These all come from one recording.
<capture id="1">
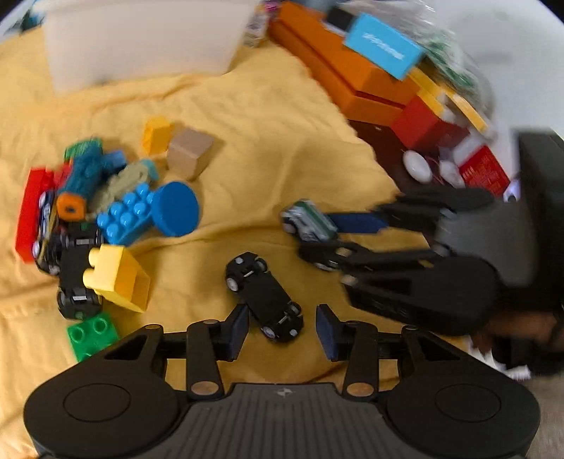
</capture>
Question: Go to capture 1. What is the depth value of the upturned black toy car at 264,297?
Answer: 0.165 metres.

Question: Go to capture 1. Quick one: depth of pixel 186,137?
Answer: 0.186 metres.

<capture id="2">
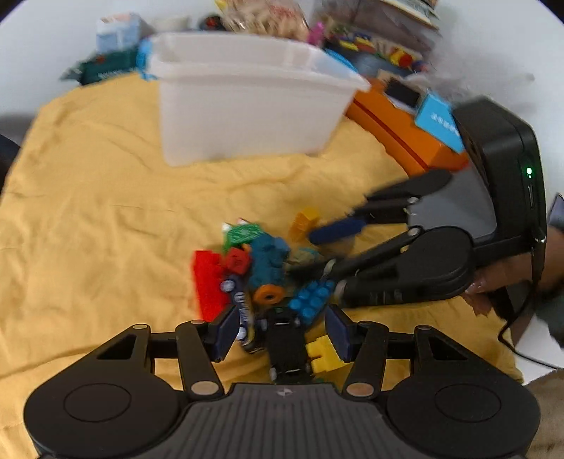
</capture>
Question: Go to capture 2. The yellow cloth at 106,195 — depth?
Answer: 0.233 metres.

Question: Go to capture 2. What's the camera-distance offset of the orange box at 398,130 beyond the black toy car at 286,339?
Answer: 0.228 metres.

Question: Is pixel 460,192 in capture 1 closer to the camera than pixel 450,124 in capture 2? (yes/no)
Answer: Yes.

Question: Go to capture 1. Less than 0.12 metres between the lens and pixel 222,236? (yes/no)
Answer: No.

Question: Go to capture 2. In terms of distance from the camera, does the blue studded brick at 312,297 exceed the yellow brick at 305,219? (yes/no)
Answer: No.

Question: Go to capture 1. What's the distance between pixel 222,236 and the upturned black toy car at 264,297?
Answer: 0.055 metres.

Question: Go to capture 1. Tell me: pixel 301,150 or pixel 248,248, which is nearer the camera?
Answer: Pixel 248,248.

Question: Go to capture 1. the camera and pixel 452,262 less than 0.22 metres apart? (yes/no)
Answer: Yes.

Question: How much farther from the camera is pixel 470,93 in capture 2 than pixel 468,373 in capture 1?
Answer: 0.281 metres.

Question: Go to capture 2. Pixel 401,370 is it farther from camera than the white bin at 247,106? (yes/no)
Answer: No.

